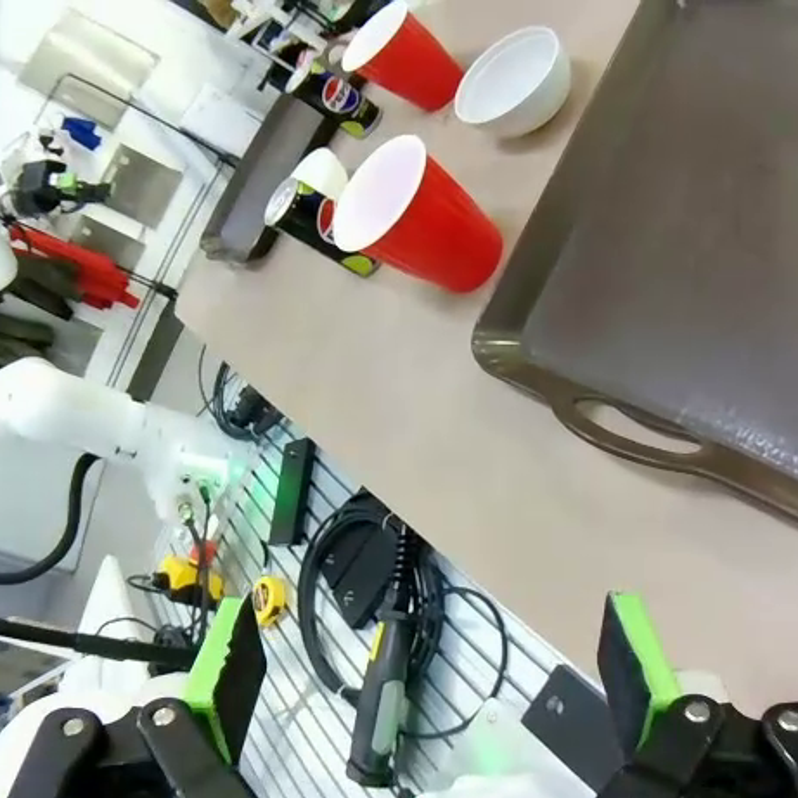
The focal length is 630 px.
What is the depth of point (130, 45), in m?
3.24
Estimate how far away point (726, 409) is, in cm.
30.3
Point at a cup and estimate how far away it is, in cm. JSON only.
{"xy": [404, 212], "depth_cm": 39.9}
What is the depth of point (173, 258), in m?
3.81
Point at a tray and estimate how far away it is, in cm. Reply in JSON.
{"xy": [731, 269], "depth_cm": 32.2}
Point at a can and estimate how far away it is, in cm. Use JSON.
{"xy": [312, 85], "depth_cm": 66.5}
